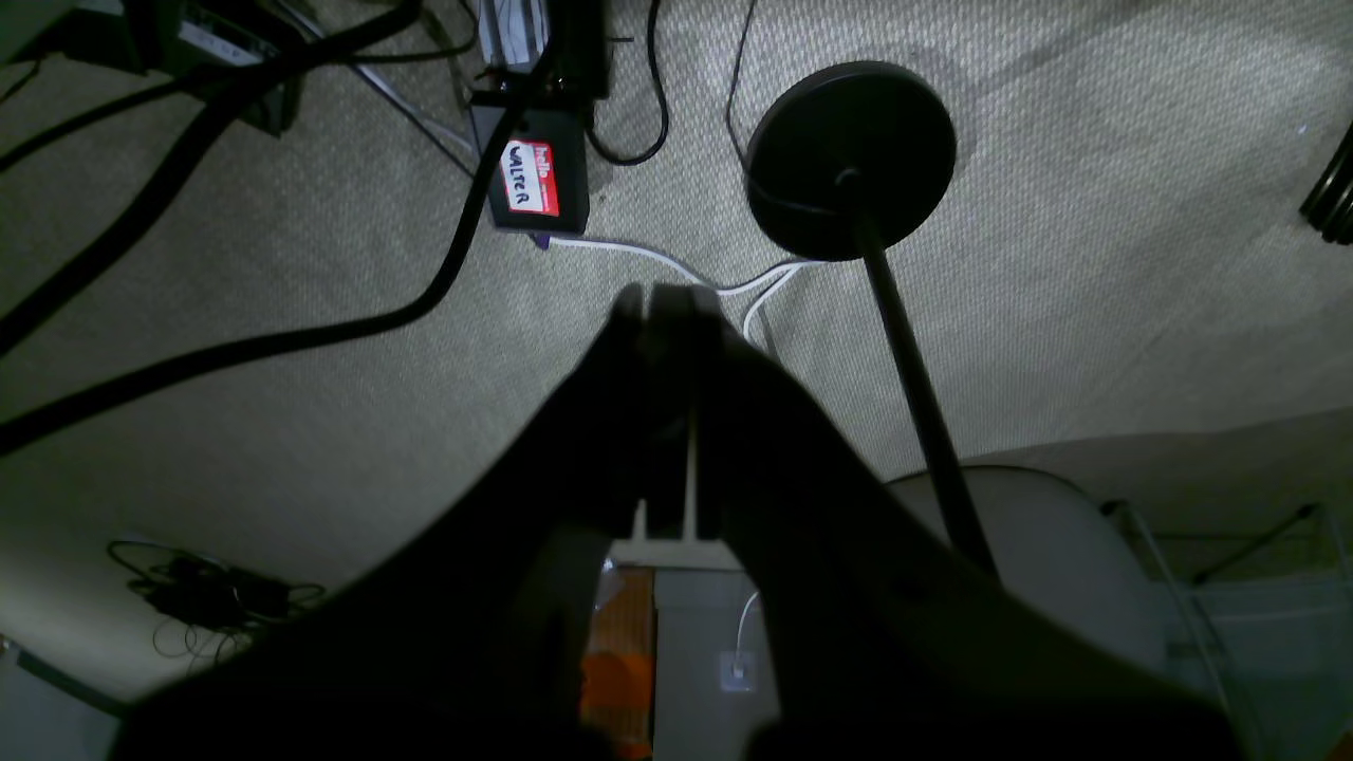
the red-white label real width	4.8 cm.
distance camera to the red-white label	51.7 cm.
